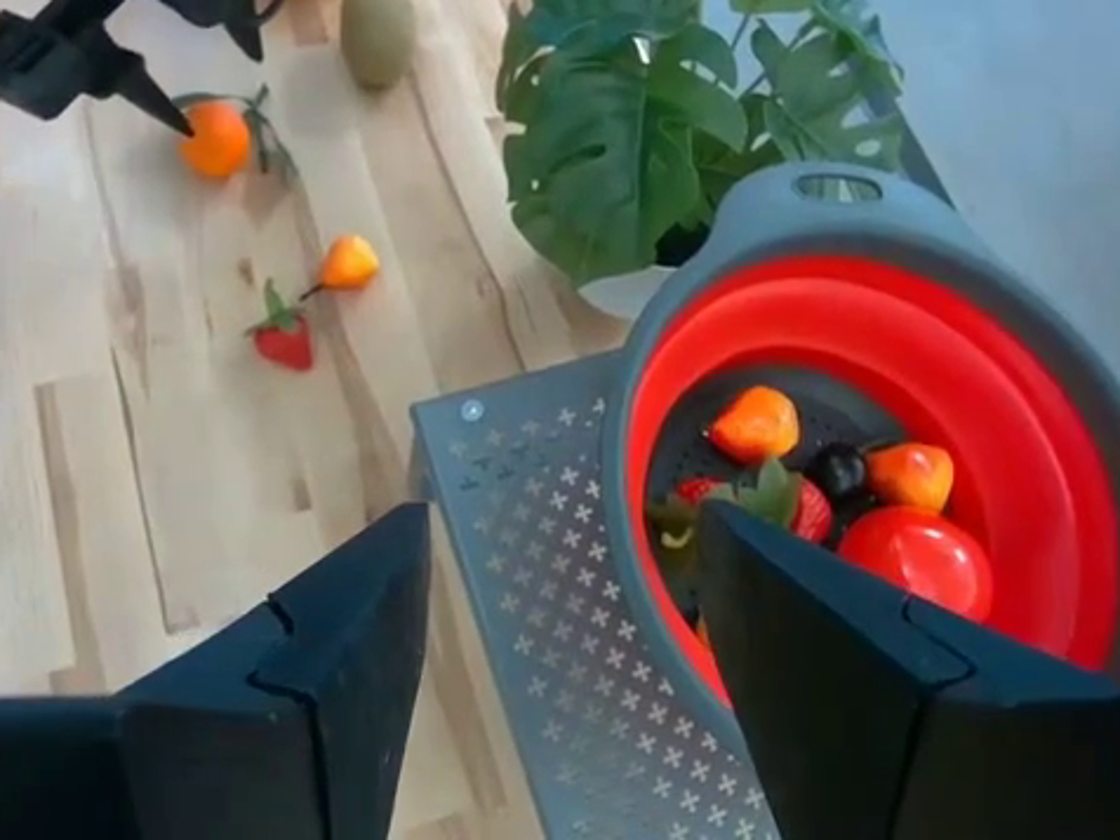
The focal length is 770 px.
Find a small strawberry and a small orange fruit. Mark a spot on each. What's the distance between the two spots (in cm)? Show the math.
Small strawberry: pixel (283, 335), depth ≈ 43.3 cm
Small orange fruit: pixel (215, 149), depth ≈ 46.2 cm
Difference across the image ≈ 12.6 cm
Depth difference = 46.2 − 43.3 = 2.9 cm
Straight-line distance = √(difference across the image² + depth difference²) = √(12.6² + 2.9²) = 12.9 cm
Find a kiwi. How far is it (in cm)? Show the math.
Position in the image: (377, 36)
Opposite edges: (340, 41), (412, 41)
Span in the image = 412 − 340 = 72 px
Actual span ≈ 4.8 cm
Distance = focal length × actual span ÷ span in the image = 770 × 4.8 ÷ 72 = 51.3 cm
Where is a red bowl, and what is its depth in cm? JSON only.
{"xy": [836, 314], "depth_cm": 29.9}
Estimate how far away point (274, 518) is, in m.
0.422
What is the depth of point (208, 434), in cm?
43.2
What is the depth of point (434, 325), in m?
0.474
